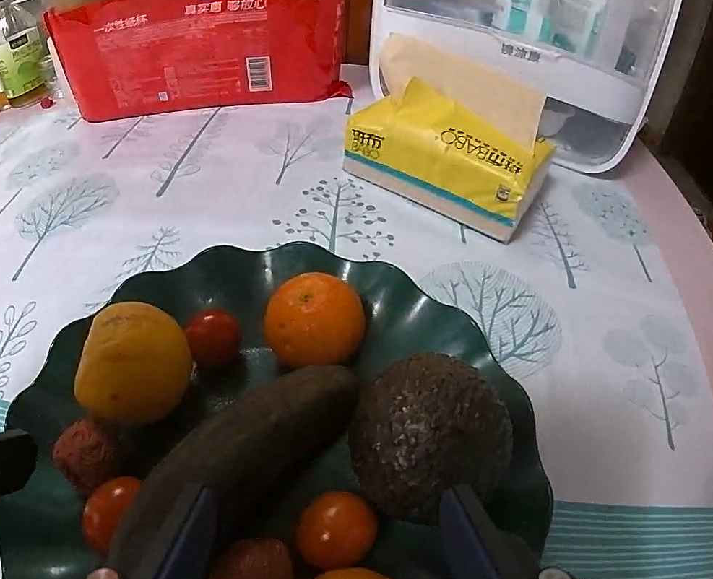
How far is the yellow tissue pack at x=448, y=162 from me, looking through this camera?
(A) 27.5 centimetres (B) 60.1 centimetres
(A)
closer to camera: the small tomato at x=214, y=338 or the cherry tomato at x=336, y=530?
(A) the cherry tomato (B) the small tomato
(A)
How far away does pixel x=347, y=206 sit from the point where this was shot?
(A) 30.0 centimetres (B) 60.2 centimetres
(A)
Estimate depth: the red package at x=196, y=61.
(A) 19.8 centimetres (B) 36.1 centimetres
(B)
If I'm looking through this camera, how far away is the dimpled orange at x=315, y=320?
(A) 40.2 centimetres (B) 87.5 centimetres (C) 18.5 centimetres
(C)
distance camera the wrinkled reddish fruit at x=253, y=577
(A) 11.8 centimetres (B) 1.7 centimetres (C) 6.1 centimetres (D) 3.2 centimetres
(A)
